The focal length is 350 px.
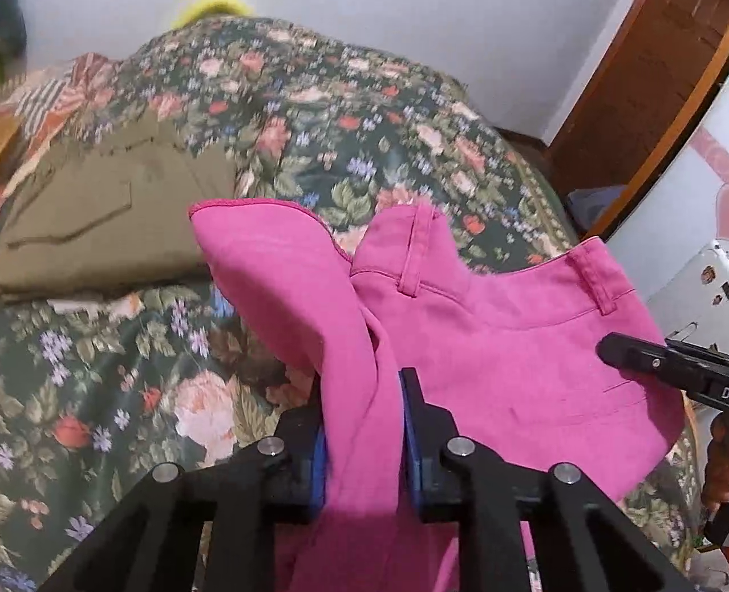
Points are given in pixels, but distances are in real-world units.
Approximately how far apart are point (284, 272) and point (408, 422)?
2.40 inches

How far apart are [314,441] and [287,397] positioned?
3.34 inches

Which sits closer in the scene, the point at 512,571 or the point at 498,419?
the point at 512,571

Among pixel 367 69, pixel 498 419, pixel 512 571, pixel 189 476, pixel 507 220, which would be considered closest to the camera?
pixel 512 571

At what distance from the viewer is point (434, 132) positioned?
15.69 inches

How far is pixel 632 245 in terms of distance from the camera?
1098 millimetres

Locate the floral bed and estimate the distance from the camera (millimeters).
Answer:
(80,380), 149 millimeters

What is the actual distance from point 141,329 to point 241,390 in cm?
8.9

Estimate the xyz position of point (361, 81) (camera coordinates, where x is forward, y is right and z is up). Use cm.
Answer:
(47.7, -0.5, 33.6)

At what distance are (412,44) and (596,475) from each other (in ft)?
5.77

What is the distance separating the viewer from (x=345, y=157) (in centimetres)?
33.2

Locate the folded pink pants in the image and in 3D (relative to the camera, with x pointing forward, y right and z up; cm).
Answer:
(507, 346), at (16.8, 7.3, -2.6)

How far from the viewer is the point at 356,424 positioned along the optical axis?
0.09 meters

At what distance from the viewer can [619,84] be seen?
138.9 centimetres

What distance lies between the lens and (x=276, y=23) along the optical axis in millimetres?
544

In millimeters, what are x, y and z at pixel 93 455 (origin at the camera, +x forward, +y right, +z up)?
(140, -155, -92)

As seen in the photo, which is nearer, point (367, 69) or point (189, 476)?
point (189, 476)

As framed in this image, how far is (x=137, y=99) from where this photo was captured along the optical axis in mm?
372

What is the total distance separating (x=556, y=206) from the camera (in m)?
0.47
